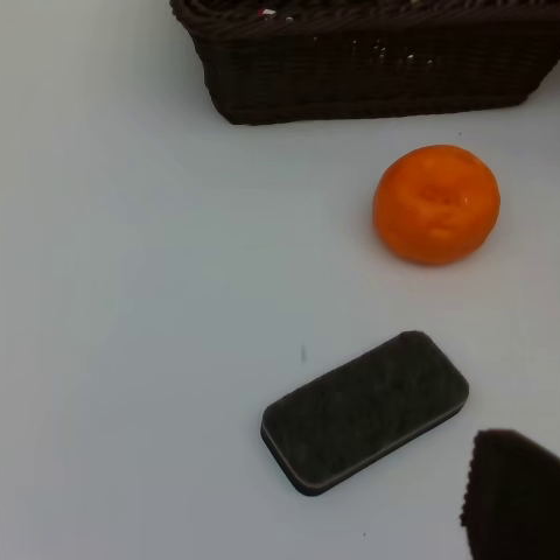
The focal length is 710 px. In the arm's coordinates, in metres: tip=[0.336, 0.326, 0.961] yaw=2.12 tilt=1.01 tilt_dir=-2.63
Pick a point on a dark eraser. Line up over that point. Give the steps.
Dark eraser: pixel (366, 410)
Spot straight below the gripper: below the picture
Gap right in the picture ~ 0.096 m
Gap up in the picture ~ 0.113 m
Picture right, in the arm's axes = (cos(yaw), sin(yaw)) = (cos(2.12), sin(2.12)) = (-0.522, 0.853)
Picture up, in the arm's axes = (-sin(yaw), cos(yaw)) = (-0.853, -0.522)
Move = gap right * picture right + gap up * picture up = 0.096 * (-0.522, 0.853) + 0.113 * (-0.853, -0.522) = (-0.147, 0.023) m
Goal = tip + move = (0.336, 0.326) + (-0.147, 0.023) = (0.189, 0.349) m
Length of the move = sqrt((-0.147)**2 + 0.023**2) = 0.149 m
Lined up before the move (within 0.02 m)? 0.149 >= 0.02, so no
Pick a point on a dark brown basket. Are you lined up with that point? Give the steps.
Dark brown basket: pixel (366, 81)
Spot straight below the gripper: below the picture
Gap right in the picture ~ 0.121 m
Gap up in the picture ~ 0.345 m
Picture right, in the arm's axes = (cos(yaw), sin(yaw)) = (cos(2.12), sin(2.12)) = (-0.522, 0.853)
Picture up, in the arm's axes = (-sin(yaw), cos(yaw)) = (-0.853, -0.522)
Move = gap right * picture right + gap up * picture up = 0.121 * (-0.522, 0.853) + 0.345 * (-0.853, -0.522) = (-0.357, -0.077) m
Goal = tip + move = (0.336, 0.326) + (-0.357, -0.077) = (-0.021, 0.249) m
Length of the move = sqrt((-0.357)**2 + (-0.077)**2) = 0.365 m
Lined up (within 0.02 m)? 0.365 >= 0.02, so no
